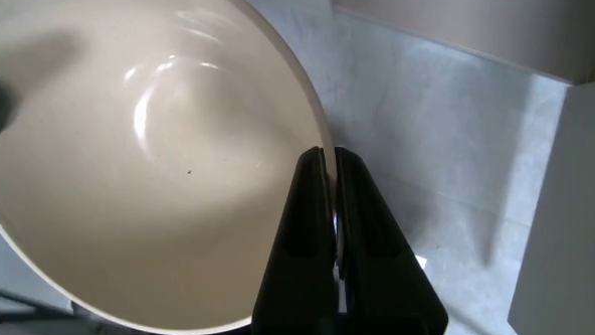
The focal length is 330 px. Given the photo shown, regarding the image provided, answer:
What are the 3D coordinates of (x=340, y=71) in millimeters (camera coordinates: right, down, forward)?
(84, -189, 650)

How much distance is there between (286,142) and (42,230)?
0.112 meters

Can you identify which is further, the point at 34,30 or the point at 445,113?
the point at 445,113

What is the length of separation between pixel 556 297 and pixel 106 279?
529 mm

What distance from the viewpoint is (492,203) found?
2.064ft

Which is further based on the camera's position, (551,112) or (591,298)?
(551,112)

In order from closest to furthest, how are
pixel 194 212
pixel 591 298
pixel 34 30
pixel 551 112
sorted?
pixel 34 30 < pixel 194 212 < pixel 591 298 < pixel 551 112

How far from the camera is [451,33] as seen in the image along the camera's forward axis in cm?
48.5

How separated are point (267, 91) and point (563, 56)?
524 millimetres

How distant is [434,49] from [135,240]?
619 millimetres

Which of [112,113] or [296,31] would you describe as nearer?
[112,113]

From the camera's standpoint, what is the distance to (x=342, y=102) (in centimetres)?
65.7

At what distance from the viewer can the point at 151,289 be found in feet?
0.493

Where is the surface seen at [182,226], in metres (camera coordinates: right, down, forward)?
(-0.059, 0.030, 0.170)

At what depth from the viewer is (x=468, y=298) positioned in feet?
2.168

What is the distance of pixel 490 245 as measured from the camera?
0.639m

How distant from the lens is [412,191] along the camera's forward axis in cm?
65.4

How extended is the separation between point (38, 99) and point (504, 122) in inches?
26.90

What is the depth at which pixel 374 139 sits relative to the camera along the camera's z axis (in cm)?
65.5

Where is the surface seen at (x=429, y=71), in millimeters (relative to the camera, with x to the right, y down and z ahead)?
(251, -182, 620)

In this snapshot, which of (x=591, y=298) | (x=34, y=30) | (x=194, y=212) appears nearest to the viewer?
(x=34, y=30)

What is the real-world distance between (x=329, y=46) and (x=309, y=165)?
1.943 feet

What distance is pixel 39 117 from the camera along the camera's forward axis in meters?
0.146
